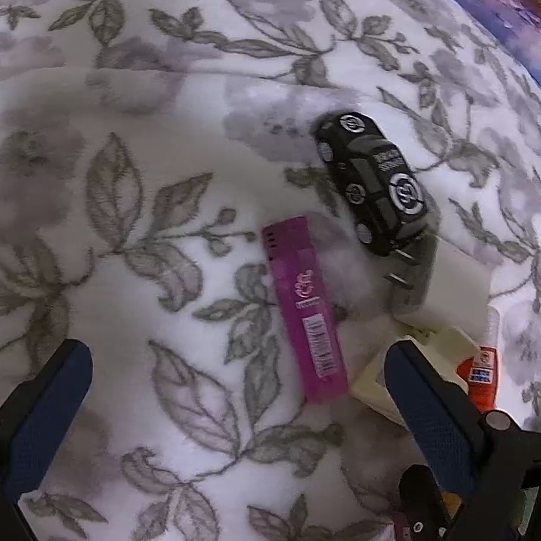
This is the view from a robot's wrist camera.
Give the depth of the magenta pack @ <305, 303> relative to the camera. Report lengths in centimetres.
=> 14.8 centimetres
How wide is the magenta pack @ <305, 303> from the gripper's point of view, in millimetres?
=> 21 millimetres
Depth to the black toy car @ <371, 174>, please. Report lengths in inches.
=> 6.0 inches
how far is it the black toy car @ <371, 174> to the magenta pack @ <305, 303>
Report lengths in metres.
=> 0.064 metres
